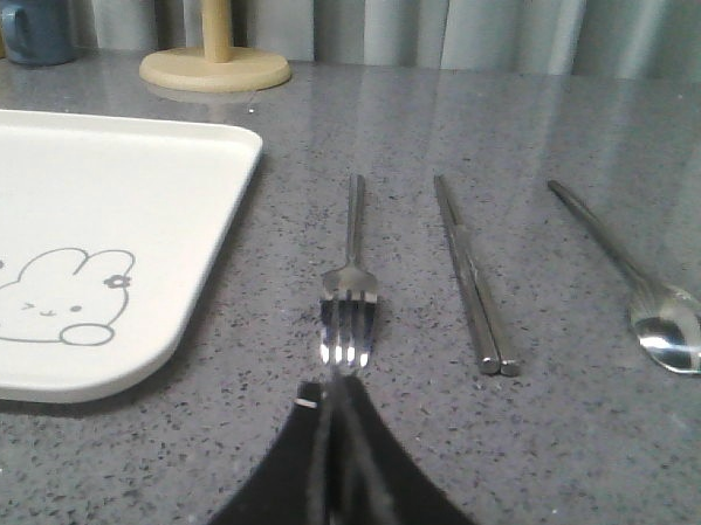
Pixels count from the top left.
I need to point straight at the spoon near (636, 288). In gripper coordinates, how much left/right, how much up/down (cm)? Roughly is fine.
14 cm to the right, 4 cm down

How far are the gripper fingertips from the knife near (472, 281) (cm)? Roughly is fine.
17 cm

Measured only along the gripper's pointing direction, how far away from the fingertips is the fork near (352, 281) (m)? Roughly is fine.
0.14 m

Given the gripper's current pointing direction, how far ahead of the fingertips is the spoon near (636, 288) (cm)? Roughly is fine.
16 cm

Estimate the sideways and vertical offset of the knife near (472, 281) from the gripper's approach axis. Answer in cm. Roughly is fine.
7 cm to the right, 3 cm down

